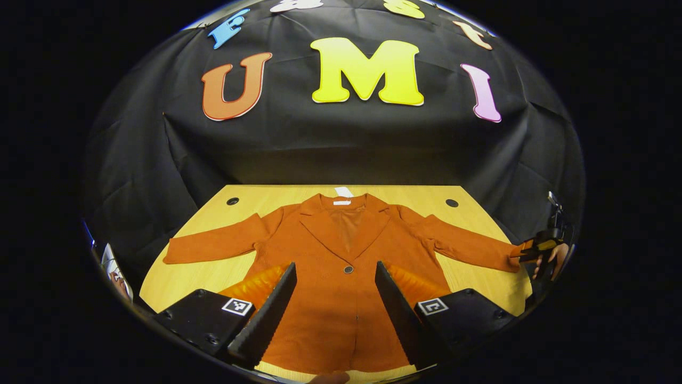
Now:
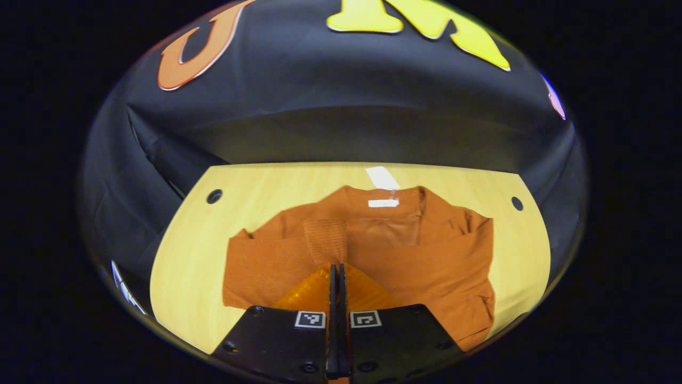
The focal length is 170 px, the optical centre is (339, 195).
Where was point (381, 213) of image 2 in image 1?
[340, 207]
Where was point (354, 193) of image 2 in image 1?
[324, 198]
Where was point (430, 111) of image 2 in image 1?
[366, 149]
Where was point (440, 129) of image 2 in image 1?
[375, 159]
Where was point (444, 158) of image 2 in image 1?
[383, 178]
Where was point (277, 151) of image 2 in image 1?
[280, 175]
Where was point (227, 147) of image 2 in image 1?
[245, 170]
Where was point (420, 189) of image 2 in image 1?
[365, 195]
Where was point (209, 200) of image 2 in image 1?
[228, 203]
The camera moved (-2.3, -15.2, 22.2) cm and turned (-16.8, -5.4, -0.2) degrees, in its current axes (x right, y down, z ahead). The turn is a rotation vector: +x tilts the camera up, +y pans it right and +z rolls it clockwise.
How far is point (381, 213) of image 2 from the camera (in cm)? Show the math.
Match in image 1: (340, 207)
Lens distortion: small
Without the rotation = (340, 207) rotated by (16.8, 5.4, 0.2) degrees = (356, 156)
Shift in y = 156 - 213 = -57 px
Pixels from centre = 156 - 195 = -39 px
Depth = (focal length * move down - pixels from centre * move ahead) / shift = (170 * (-15.2) - (-39) * 22.2) / (-57) = (-2584 - (-865.8)) / (-57) = -1718.2 / (-57) = 30.1 cm
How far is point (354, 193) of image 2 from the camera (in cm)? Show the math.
Match in image 1: (324, 198)
Lens distortion: small
Without the rotation = (324, 198) rotated by (16.8, 5.4, 0.2) degrees = (340, 147)
Shift in y = 147 - 193 = -46 px
Pixels from centre = 147 - 195 = -48 px
Depth = (focal length * move down - pixels from centre * move ahead) / shift = (170 * (-15.2) - (-48) * 22.2) / (-46) = (-2584 - (-1065.6)) / (-46) = -1518.4 / (-46) = 33.0 cm
